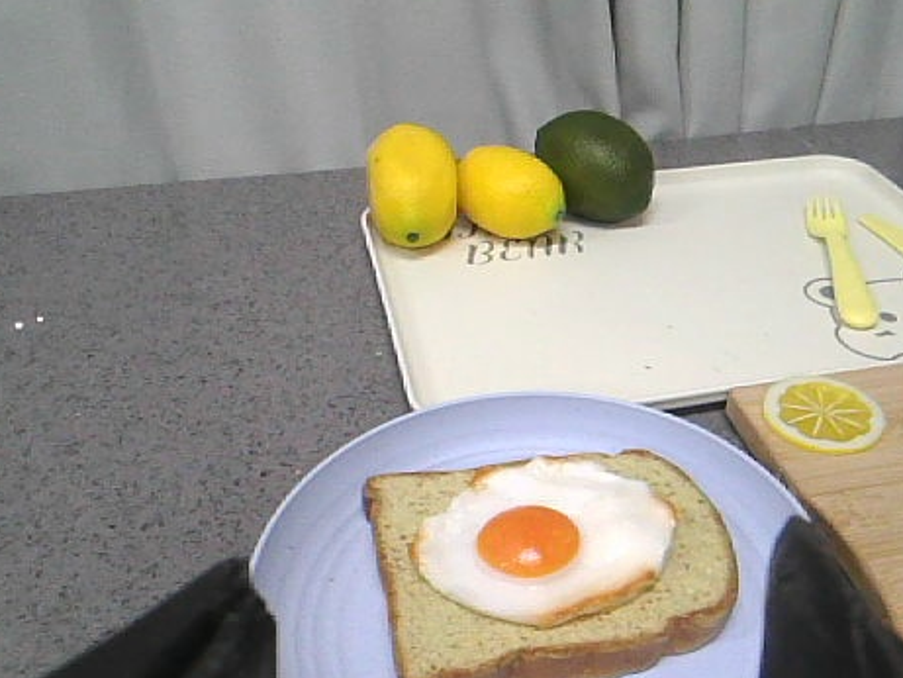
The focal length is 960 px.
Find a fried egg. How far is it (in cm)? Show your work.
Location: (551, 541)
Opposite edges: (450, 508), (656, 576)
Size in pixels = sqrt((656 - 450)^2 + (576 - 508)^2) = 217 px
Real size: about 8.8 cm
Distance = focal length * real size / size in pixels = 960 * 8.8 / 217 = 38.9 cm
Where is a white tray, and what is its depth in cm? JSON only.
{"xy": [668, 308], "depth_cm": 57.3}
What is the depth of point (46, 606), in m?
0.389
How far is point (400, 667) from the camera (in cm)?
34.0
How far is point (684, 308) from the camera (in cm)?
57.3
